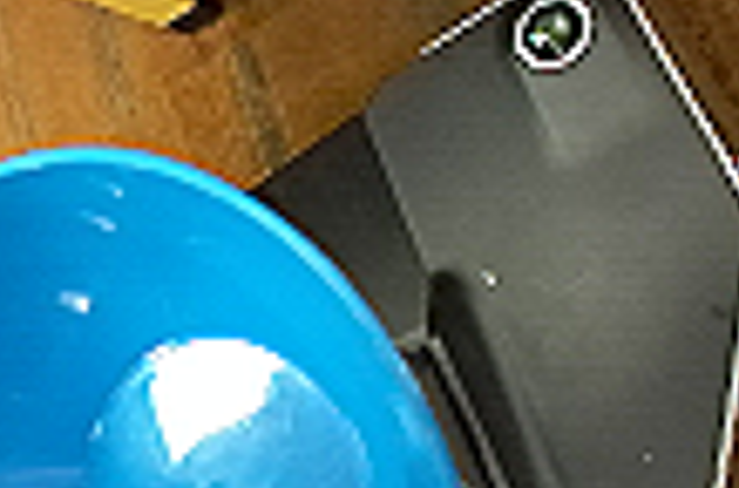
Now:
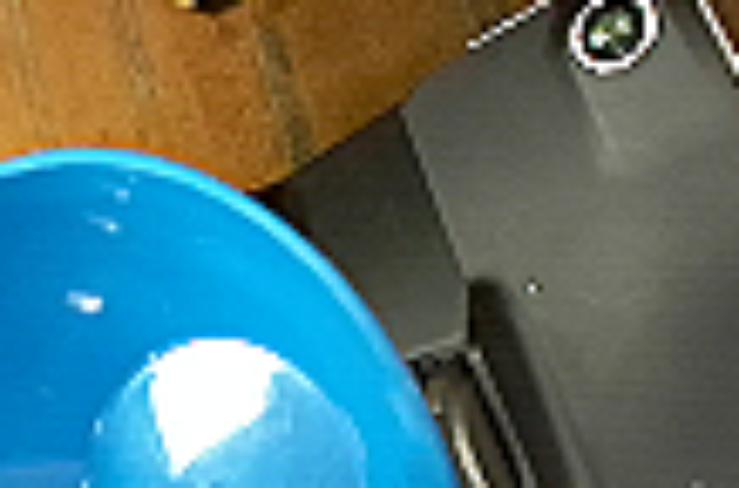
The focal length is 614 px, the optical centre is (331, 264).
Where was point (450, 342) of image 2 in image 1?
[415, 335]
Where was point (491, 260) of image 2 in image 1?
[450, 253]
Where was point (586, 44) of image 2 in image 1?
[529, 44]
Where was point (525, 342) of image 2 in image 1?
[484, 330]
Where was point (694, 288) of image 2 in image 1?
[637, 270]
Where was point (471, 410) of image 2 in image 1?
[436, 401]
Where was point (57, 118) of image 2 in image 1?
[41, 138]
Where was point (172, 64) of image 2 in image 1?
[151, 82]
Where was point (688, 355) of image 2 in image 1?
[634, 335]
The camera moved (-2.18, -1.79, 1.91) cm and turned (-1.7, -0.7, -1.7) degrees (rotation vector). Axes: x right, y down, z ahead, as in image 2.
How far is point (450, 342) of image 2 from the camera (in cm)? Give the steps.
Same point in image 1: (415, 335)
Lens distortion: small
Corrected for the turn = (415, 335) rotated by (1.7, 0.7, 1.7) degrees = (421, 319)
Shift in x = 421 - 450 = -29 px
Pixels from centre = 421 - 331 = 90 px
Depth = (focal length × move right - pixels from centre × move ahead) / shift = (614 × (-2.18) - 90 × 1.91) / (-29) = (-1338.52 - 171.9) / (-29) = -1510.42 / (-29) = 52.1 cm
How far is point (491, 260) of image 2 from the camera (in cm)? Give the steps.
Same point in image 1: (450, 253)
Lens distortion: small
Corrected for the turn = (450, 253) rotated by (1.7, 0.7, 1.7) degrees = (458, 238)
Shift in x = 458 - 491 = -33 px
Pixels from centre = 458 - 331 = 127 px
Depth = (focal length × move right - pixels from centre × move ahead) / shift = (614 × (-2.18) - 127 × 1.91) / (-33) = (-1338.52 - 242.57) / (-33) = -1581.09 / (-33) = 47.9 cm
